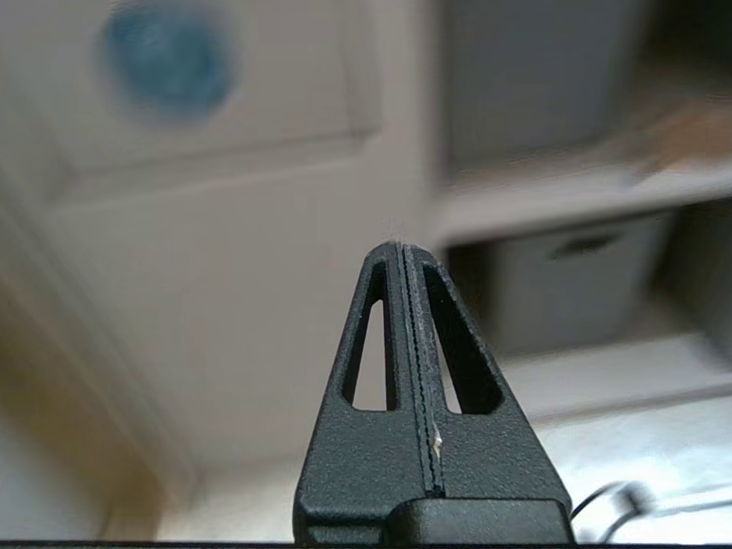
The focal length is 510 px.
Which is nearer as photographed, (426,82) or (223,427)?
(426,82)

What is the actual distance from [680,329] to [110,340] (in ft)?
3.00

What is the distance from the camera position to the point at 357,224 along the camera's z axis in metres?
0.53

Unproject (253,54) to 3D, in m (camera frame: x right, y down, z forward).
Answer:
(-0.094, -0.183, 0.422)

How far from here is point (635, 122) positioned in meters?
0.69

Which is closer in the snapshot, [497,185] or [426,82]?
[426,82]

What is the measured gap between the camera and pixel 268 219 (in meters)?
0.52

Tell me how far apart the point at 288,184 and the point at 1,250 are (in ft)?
0.91

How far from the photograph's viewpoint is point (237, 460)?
790mm

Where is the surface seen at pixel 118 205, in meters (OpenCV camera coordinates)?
(-0.238, -0.067, 0.483)

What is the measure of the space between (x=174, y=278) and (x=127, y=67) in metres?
0.22

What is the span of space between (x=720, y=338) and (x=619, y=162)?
41.4 cm

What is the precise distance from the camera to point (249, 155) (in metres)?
0.49

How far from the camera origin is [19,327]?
51.8cm

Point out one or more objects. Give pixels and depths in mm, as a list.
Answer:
- blue icon (166, 60): 415 mm

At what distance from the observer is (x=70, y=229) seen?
49.3 centimetres

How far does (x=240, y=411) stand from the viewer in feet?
2.33
